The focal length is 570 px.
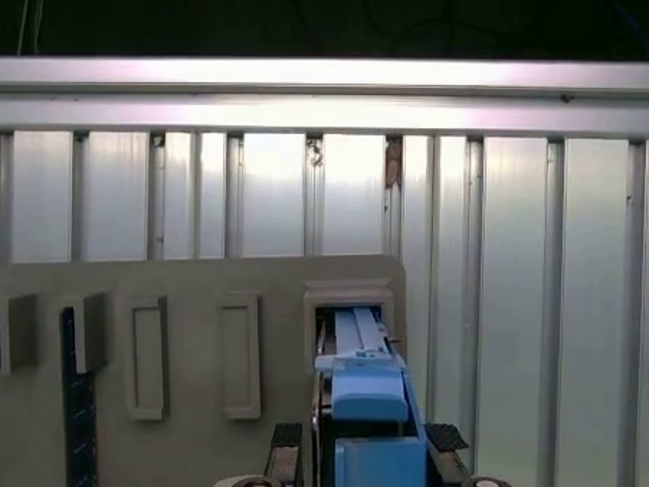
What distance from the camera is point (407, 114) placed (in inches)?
11.16

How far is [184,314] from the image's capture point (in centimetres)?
28.1

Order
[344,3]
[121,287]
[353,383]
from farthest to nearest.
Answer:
[344,3]
[121,287]
[353,383]

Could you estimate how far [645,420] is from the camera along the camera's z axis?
0.284 meters

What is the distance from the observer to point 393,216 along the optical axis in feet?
0.948

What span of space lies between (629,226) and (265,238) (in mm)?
182

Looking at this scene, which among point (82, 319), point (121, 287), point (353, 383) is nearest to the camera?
point (353, 383)

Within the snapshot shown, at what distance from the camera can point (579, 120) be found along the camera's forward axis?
0.918 ft

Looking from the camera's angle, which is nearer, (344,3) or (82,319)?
(82,319)

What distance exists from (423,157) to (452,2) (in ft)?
3.068

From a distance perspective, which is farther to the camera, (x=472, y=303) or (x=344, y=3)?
(x=344, y=3)

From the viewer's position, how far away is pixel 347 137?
0.938 feet

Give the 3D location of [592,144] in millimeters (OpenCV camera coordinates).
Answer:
(133, -49, 281)

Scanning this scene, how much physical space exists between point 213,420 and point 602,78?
25.4cm

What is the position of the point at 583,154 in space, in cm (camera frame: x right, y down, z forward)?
(12.9, -4.4, 28.2)

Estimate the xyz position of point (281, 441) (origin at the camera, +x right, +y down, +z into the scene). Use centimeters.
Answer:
(-1.1, 5.0, 14.7)

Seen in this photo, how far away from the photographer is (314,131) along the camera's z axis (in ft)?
0.941

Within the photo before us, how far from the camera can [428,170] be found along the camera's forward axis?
28.5 cm

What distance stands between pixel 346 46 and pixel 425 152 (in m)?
0.889

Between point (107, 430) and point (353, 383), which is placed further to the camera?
point (107, 430)

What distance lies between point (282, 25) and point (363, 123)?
91.0 centimetres

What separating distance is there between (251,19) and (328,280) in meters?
0.964

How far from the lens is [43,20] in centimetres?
113.9
